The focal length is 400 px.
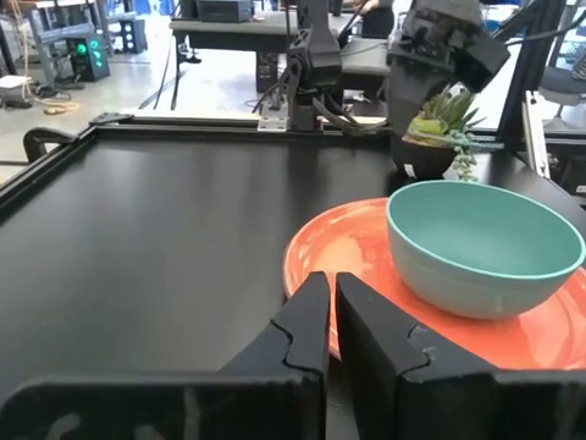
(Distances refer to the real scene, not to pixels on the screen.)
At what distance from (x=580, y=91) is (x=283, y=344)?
3350 mm

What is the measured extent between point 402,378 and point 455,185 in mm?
352

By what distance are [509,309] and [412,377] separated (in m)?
0.258

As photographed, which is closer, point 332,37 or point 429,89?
point 429,89

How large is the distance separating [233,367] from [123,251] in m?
0.379

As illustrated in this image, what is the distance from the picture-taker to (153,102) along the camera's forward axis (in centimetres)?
361.6

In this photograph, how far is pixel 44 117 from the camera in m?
3.353

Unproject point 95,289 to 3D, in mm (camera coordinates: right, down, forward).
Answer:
(-176, 62, 353)

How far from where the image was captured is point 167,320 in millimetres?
320

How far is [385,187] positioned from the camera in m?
0.539

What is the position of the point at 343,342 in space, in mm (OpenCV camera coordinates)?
(12, 29, 94)

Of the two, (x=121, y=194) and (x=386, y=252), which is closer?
(x=386, y=252)

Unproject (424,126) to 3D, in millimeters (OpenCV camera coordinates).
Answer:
(180, -128, 540)

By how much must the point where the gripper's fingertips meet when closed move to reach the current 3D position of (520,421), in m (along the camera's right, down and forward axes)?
(0.010, -0.002, -0.073)

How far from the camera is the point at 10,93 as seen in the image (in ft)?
11.647

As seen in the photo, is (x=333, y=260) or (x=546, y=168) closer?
(x=333, y=260)

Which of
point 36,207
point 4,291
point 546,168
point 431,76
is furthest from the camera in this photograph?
point 546,168

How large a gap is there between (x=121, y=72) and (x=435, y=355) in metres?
5.330

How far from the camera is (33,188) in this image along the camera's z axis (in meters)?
0.514

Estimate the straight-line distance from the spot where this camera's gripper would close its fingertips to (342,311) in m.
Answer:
0.016

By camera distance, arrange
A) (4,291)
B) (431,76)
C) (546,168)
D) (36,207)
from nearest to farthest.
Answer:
(4,291) → (431,76) → (36,207) → (546,168)

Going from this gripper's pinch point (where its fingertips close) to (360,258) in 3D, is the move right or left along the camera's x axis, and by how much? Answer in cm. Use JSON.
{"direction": "right", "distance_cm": 5.4}

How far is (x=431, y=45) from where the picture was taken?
0.383 m

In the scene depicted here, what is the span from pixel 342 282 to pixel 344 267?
271 millimetres

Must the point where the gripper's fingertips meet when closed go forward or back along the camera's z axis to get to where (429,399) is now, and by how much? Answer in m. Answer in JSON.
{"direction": "back", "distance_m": 0.060}

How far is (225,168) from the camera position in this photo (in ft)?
1.911

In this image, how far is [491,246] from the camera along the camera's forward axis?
0.366m
